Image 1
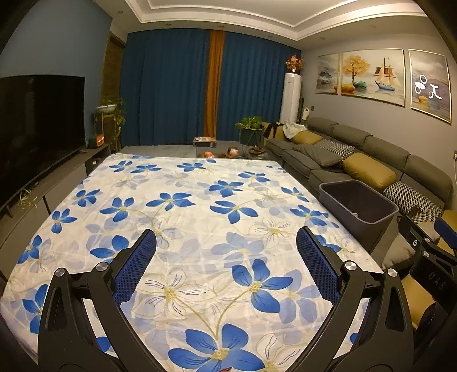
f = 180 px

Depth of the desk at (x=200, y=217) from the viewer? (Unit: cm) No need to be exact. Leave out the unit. 38
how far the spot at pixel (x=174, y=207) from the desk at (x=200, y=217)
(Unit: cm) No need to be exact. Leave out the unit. 7
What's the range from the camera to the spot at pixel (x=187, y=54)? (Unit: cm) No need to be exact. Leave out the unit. 260
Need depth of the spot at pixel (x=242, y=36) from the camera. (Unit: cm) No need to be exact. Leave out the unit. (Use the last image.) 257
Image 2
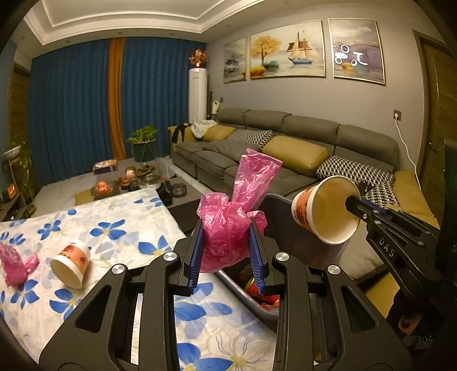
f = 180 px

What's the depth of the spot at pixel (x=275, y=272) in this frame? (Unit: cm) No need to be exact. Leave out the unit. 7
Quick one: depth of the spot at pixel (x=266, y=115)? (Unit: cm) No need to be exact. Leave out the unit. 205
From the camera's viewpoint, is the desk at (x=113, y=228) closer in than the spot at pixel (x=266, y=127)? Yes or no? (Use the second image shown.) yes
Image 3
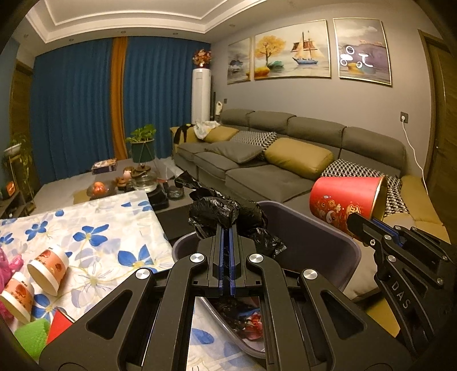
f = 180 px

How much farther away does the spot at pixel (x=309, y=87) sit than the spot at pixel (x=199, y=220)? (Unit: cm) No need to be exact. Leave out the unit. 152
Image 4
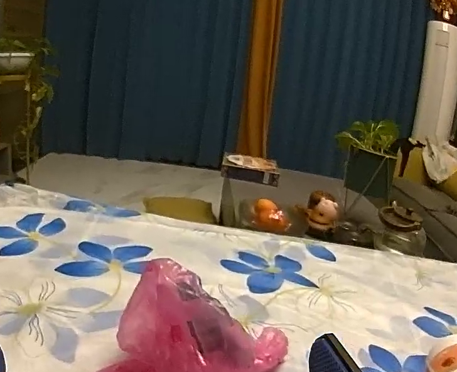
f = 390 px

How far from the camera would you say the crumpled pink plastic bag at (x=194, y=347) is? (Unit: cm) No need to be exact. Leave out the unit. 21
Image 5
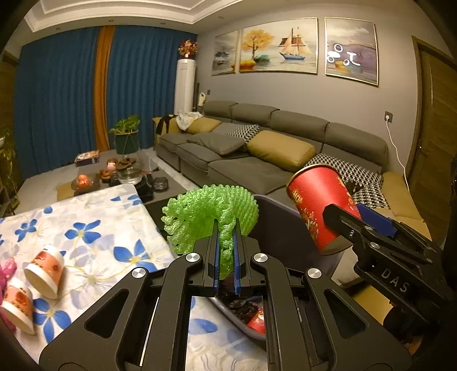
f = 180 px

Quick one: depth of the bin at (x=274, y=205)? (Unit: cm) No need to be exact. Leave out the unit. 36
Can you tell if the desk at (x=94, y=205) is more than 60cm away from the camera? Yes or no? no
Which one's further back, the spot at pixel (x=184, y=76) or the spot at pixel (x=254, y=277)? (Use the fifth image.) spot at pixel (x=184, y=76)
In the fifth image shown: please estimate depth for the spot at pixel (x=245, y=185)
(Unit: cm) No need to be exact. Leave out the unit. 124
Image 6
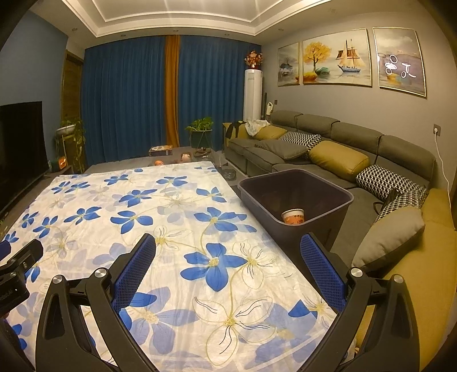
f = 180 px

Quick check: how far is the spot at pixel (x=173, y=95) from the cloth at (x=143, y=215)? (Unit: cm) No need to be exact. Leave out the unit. 318
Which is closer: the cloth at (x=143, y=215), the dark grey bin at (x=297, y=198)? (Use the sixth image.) cloth
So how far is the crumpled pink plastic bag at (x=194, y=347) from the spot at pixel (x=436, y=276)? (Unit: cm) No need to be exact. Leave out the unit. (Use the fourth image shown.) 43
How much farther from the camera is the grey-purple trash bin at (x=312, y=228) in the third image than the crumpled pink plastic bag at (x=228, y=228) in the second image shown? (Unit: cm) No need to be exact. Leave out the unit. 17
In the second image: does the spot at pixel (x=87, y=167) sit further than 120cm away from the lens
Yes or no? yes
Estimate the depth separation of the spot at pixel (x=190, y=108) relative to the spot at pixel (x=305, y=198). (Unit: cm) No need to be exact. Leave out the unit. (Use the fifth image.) 285
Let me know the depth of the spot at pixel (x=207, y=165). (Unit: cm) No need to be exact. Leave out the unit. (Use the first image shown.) 67
